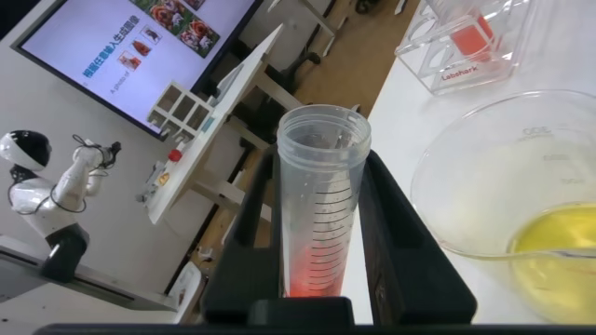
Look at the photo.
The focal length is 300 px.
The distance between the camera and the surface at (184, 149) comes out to 6.0 ft.
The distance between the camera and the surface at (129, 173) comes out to 9.1 ft.
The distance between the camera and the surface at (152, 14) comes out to 8.3 ft.
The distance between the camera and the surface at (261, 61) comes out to 5.0 ft.
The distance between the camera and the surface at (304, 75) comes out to 10.9 ft.
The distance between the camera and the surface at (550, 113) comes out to 0.4 ft.
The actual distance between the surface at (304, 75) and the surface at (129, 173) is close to 6.6 ft.
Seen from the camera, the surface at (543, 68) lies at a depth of 0.8 ft.
